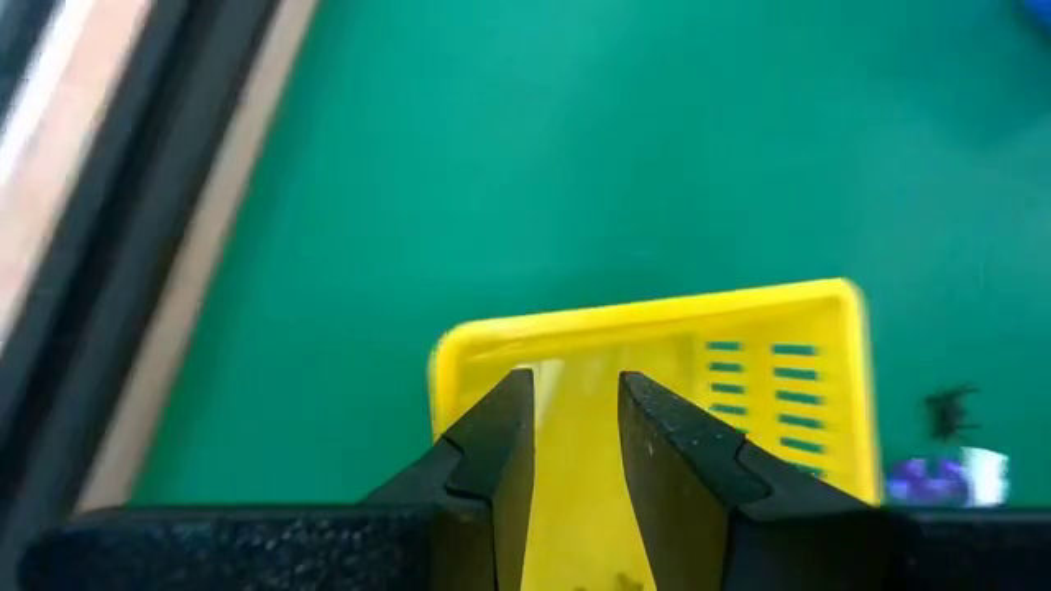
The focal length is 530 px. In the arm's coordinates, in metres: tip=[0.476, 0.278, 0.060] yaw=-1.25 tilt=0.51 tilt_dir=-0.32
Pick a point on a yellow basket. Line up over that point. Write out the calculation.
Yellow basket: at (757, 352)
Going straight down, the gripper lands at: (506, 373)
Error right in the image ≈ 0.072 m
Error up in the image ≈ 0.007 m
Image right, in the arm's axes = (cos(yaw), sin(yaw)) = (cos(-1.25), sin(-1.25)) = (0.315, -0.949)
Image up, in the arm's axes = (-sin(yaw), cos(yaw)) = (0.949, 0.315)
Move = error right * image right + error up * image up = 0.072 * (0.315, -0.949) + 0.007 * (0.949, 0.315) = (0.029, -0.066) m
Goal = tip + move = (0.476, 0.278) + (0.029, -0.066) = (0.505, 0.212) m
Length of the move = sqrt(0.029^2 + (-0.066)^2) = 0.072 m
Lined up to begin with (within 0.02 m)? 0.072 >= 0.02, so no
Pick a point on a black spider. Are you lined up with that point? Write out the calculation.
Black spider: at (946, 409)
Going straight down, the gripper lands at: (506, 373)
Error right in the image ≈ 0.205 m
Error up in the image ≈ -0.023 m
Image right, in the arm's axes = (cos(yaw), sin(yaw)) = (cos(-1.25), sin(-1.25)) = (0.315, -0.949)
Image up, in the arm's axes = (-sin(yaw), cos(yaw)) = (0.949, 0.315)
Move = error right * image right + error up * image up = 0.205 * (0.315, -0.949) + (-0.023) * (0.949, 0.315) = (0.043, -0.202) m
Goal = tip + move = (0.476, 0.278) + (0.043, -0.202) = (0.519, 0.076) m
Length of the move = sqrt(0.043^2 + (-0.202)^2) = 0.207 m
Lined up (within 0.02 m)? 0.207 >= 0.02, so no
